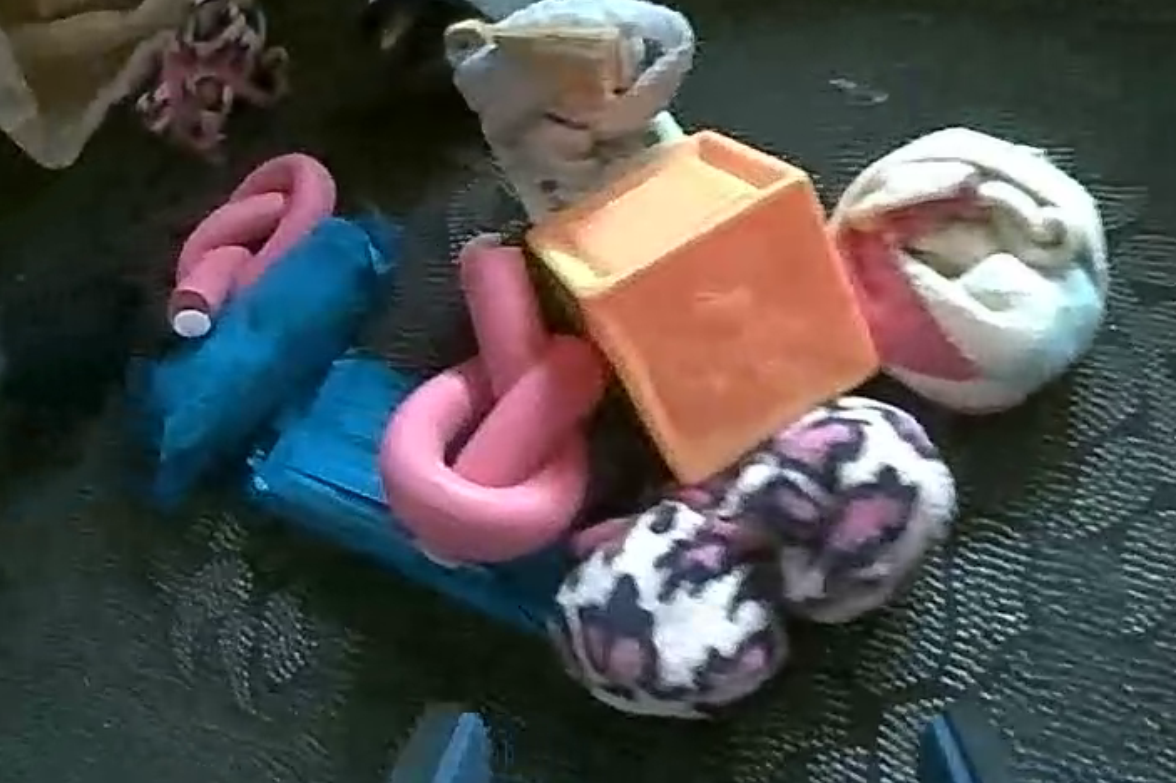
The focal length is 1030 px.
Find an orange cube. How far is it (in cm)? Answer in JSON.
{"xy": [705, 276], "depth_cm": 20.5}
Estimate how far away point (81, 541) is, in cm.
28.3
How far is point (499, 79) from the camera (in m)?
0.225
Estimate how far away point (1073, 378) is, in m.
0.247
